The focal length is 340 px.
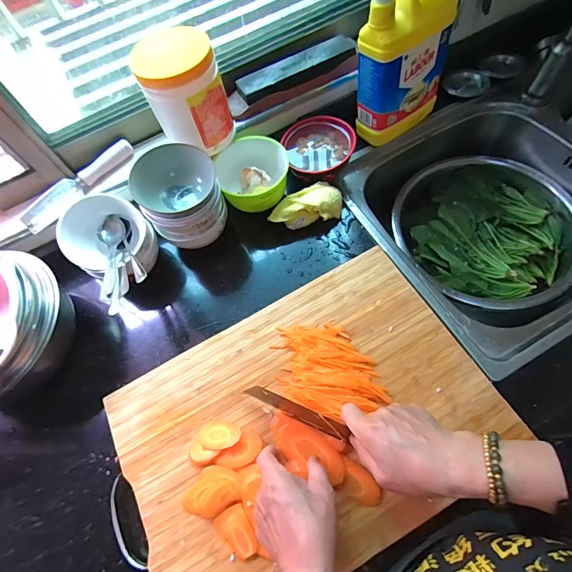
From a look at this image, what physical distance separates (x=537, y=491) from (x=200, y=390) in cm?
35.9

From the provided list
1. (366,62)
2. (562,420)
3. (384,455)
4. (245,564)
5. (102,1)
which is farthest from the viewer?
(102,1)

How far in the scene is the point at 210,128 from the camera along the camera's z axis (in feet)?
1.625

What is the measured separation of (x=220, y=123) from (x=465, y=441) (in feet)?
1.625

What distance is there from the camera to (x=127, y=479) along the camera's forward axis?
1.358 ft

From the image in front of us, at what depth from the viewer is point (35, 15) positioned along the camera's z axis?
80.5 cm

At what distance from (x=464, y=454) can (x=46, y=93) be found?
46.39 inches

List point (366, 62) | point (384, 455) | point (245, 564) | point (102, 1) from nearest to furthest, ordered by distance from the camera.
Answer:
point (384, 455) → point (245, 564) → point (366, 62) → point (102, 1)

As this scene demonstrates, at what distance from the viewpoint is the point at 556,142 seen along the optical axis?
618 mm

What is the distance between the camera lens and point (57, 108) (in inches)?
36.50

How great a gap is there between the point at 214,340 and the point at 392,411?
256mm

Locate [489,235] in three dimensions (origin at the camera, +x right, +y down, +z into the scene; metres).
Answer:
(0.387, -0.096, 0.651)

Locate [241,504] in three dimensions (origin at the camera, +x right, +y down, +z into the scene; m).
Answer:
(-0.049, 0.242, 0.378)

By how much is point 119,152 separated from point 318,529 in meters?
0.569

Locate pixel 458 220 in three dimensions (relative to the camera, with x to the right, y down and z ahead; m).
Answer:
(0.335, -0.128, 0.663)

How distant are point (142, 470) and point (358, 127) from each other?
62.7 cm

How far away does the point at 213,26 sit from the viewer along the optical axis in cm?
77.1

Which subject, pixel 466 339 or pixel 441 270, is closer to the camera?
pixel 466 339

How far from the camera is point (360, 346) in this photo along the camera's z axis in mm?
451

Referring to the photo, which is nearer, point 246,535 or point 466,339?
point 246,535

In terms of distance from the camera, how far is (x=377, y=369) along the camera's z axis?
1.430 feet

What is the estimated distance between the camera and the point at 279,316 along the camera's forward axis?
0.482m

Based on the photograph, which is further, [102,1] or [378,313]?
[102,1]
